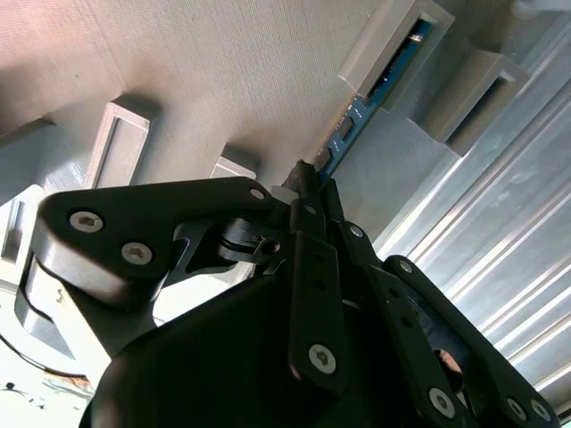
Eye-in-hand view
Give the depth of the grey fixture seen at 179,53 relative to the camera. -> Around 13.7 centimetres
Give the 3D distance separating the grey fixture seen at 179,53 and the spot at pixel 227,261. -> Around 8.4 centimetres
Which object lies further away from the lens, the spot at pixel 227,261 or the spot at pixel 178,231? -> The spot at pixel 227,261
What is the distance between the camera and the spot at pixel 526,198? -> Around 17.9 centimetres
Please determine how far apart the spot at pixel 96,367 and the spot at pixel 178,231 are. -> Around 3.7 centimetres
Quick one: depth of the spot at pixel 239,101? -> Around 14.7 centimetres
Tell me which of the spot at pixel 96,367 and the spot at pixel 494,93 is more distant from the lens. -> The spot at pixel 494,93
